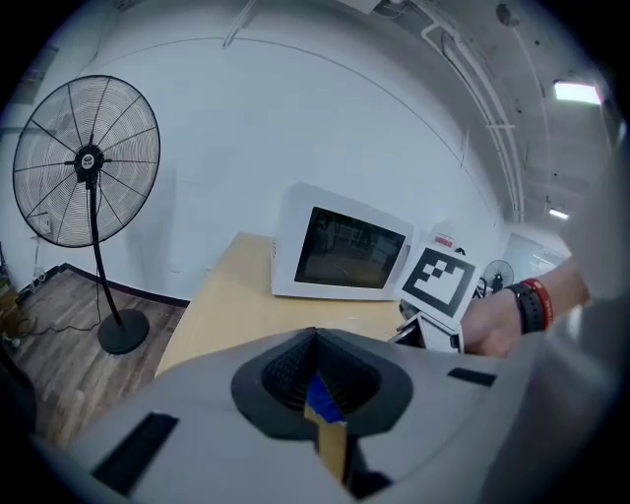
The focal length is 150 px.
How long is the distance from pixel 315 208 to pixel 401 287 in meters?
0.207

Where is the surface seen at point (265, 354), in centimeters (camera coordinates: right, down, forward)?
(-2.6, 5.4, 6.8)

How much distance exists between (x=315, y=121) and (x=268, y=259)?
0.976 m

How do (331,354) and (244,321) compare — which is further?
(244,321)

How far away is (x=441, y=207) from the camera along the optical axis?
1.349 m

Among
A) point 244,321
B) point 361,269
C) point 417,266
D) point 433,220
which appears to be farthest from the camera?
point 433,220

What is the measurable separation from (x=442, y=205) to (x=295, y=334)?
2010mm

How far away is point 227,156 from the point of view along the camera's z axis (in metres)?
0.755

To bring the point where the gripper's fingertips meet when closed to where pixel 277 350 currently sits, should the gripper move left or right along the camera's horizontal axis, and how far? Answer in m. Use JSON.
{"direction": "left", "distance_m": 0.029}

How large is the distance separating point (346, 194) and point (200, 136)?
1081mm

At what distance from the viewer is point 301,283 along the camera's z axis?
0.332 metres

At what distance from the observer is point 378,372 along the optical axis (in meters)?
0.053

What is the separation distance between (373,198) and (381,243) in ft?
2.986

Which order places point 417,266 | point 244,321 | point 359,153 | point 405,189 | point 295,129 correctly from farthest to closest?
point 405,189 > point 359,153 > point 295,129 > point 244,321 > point 417,266

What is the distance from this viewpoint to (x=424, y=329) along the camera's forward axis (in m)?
0.097

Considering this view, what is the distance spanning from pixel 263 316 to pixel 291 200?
229 mm

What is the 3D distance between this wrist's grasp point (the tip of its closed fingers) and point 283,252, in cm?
20.3

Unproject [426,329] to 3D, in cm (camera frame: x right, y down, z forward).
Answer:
(8.9, 6.1, 9.6)

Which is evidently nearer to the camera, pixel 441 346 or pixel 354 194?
pixel 441 346

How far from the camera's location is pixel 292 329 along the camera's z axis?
263 millimetres

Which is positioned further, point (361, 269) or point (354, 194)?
point (354, 194)

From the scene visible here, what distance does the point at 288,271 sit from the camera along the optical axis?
1.019 ft

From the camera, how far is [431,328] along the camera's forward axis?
0.094m

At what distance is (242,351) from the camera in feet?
0.228

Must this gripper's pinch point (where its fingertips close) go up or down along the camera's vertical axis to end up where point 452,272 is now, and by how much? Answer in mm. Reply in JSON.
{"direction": "up", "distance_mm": 38}

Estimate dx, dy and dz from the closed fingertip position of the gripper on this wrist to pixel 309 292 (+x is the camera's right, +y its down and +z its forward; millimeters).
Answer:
(-22, 39, 236)

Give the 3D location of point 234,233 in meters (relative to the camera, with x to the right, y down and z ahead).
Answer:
(-0.540, -0.135, 0.925)
